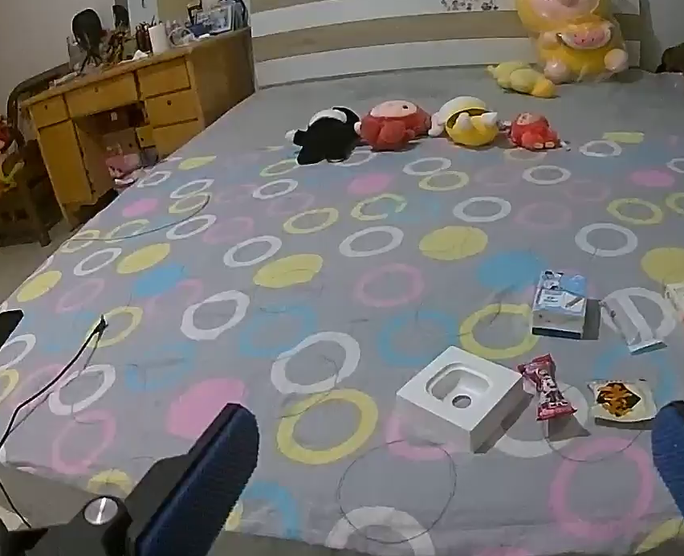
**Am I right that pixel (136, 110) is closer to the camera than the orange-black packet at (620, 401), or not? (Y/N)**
N.

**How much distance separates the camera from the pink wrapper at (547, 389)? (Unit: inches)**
17.4 in.

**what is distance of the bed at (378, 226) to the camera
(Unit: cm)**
87.0 cm.

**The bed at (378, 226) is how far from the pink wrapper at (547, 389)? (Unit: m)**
0.490 m.

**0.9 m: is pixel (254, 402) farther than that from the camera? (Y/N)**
N.

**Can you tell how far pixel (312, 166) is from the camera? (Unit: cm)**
121.6 cm.

